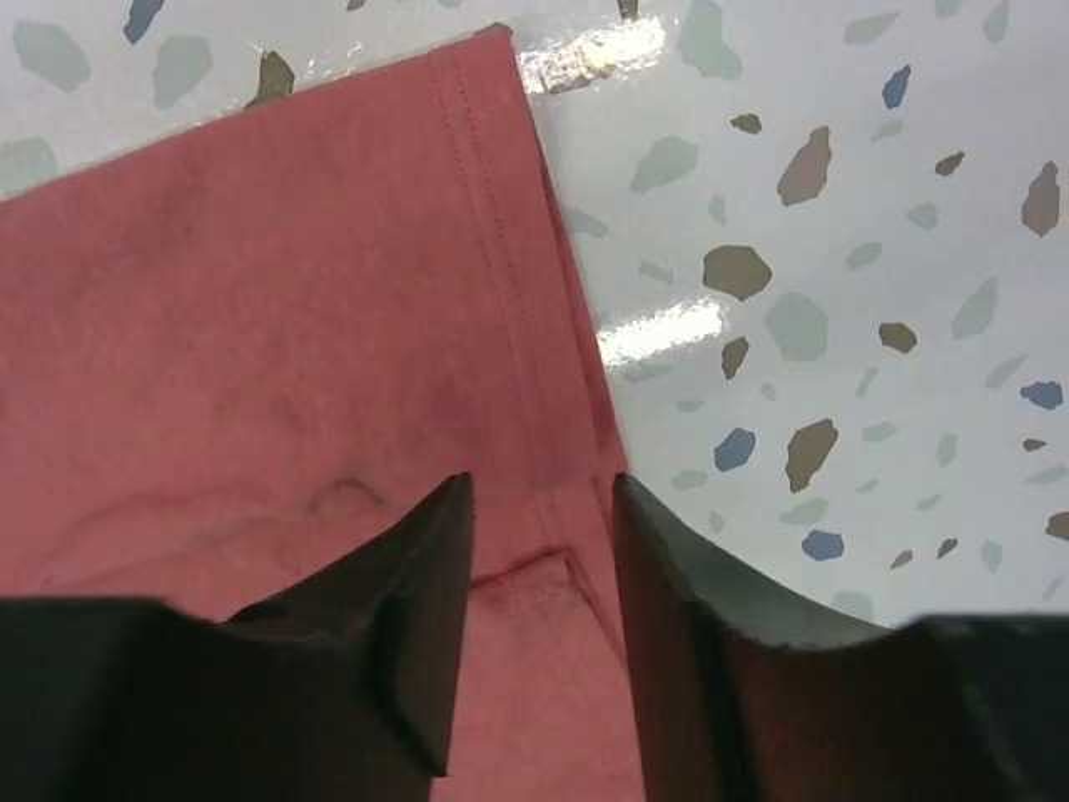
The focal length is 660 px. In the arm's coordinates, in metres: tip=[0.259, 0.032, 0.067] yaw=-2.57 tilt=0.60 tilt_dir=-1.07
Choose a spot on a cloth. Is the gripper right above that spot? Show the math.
Cloth: at (294, 313)
Going straight down, the gripper lands at: (534, 417)
Offset right in the picture ≈ -0.070 m
Offset up in the picture ≈ 0.034 m
Picture right, in the arm's axes = (cos(yaw), sin(yaw)) = (cos(-2.57), sin(-2.57)) = (-0.841, -0.541)
Picture up, in the arm's axes = (-sin(yaw), cos(yaw)) = (0.541, -0.841)
Move = offset right · picture right + offset up · picture up = -0.070 · (-0.841, -0.541) + 0.034 · (0.541, -0.841) = (0.077, 0.009) m
Target = tip + move = (0.259, 0.032) + (0.077, 0.009) = (0.336, 0.041) m
Length of the move = √(0.077² + 0.009²) = 0.078 m
Lined up (within 0.02 m)? 0.078 ≥ 0.02, so no
